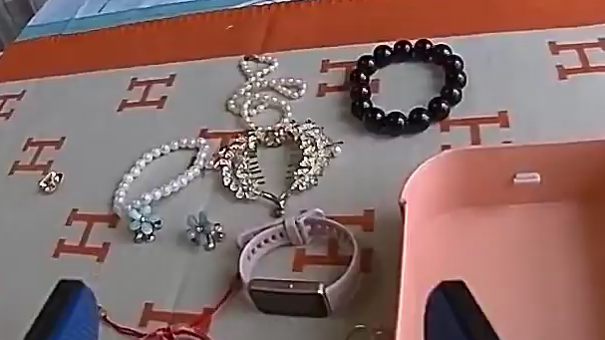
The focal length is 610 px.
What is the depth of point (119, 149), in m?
0.465
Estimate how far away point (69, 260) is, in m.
0.393
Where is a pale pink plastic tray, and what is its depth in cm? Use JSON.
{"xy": [559, 241], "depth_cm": 29.1}
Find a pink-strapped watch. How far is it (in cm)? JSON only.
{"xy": [271, 295], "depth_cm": 30.8}
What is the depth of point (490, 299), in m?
0.282
